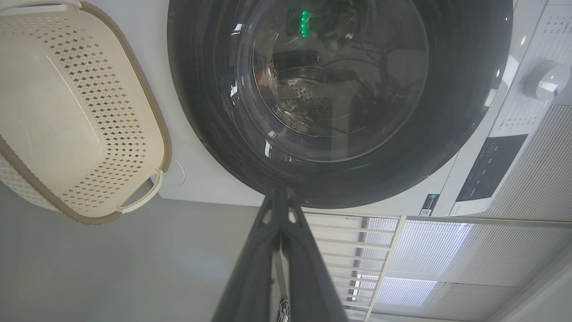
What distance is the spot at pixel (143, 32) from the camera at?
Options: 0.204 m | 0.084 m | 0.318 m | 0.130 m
0.318 m
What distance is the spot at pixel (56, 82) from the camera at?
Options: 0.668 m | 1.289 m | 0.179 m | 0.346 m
0.346 m
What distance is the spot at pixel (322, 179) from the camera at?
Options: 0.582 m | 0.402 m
0.402 m
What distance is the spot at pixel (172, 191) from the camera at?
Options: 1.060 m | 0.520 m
0.520 m
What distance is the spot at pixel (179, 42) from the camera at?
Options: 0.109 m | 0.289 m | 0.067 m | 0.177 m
0.289 m
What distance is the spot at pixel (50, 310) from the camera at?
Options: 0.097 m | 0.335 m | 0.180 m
0.335 m
